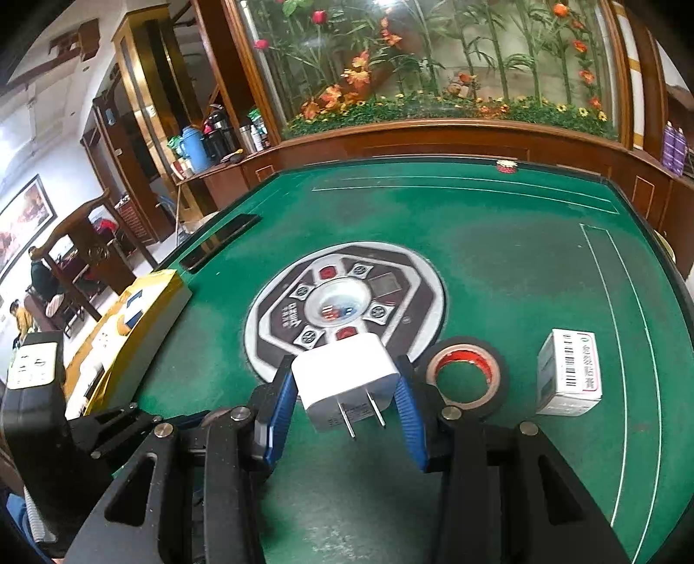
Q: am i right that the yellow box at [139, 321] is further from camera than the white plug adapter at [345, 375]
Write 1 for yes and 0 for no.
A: 1
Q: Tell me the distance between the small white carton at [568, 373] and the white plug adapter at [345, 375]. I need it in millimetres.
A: 127 millimetres
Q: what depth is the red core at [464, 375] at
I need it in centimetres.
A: 16 centimetres
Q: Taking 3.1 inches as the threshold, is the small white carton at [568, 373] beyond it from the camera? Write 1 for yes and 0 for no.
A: 1
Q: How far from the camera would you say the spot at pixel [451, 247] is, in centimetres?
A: 27 centimetres
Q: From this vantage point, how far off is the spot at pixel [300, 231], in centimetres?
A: 37 centimetres
